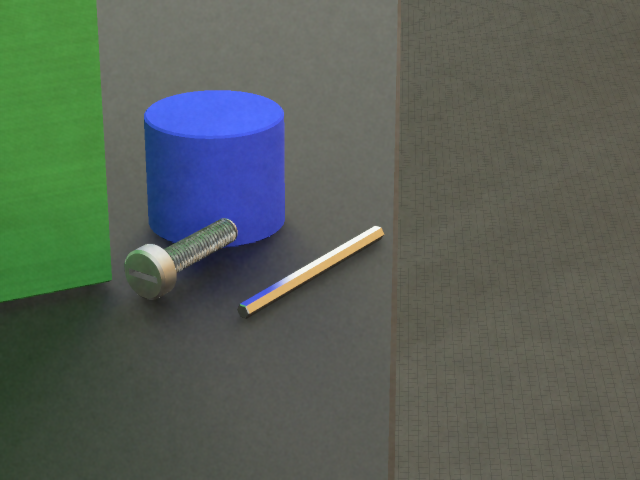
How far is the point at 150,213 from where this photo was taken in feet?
2.06

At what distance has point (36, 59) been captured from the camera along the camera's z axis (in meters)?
0.54

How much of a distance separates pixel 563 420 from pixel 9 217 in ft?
5.37

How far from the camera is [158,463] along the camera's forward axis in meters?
0.48

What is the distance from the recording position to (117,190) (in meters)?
0.67

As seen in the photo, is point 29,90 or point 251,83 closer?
point 29,90

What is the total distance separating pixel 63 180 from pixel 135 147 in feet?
0.51

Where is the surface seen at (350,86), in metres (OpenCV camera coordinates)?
(0.015, -0.075, 0.793)

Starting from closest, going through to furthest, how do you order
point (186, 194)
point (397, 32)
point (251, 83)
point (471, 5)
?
point (186, 194) < point (251, 83) < point (397, 32) < point (471, 5)

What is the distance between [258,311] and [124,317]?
47 millimetres

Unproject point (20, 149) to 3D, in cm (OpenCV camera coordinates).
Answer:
(-10.2, -3.1, 55.0)

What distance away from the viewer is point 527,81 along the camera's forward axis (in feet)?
11.14

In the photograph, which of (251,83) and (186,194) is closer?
(186,194)

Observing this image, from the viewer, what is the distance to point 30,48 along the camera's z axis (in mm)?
539

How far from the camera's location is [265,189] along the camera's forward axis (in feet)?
2.02

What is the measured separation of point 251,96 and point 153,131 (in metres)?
0.05

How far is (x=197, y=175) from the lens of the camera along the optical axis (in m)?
0.60
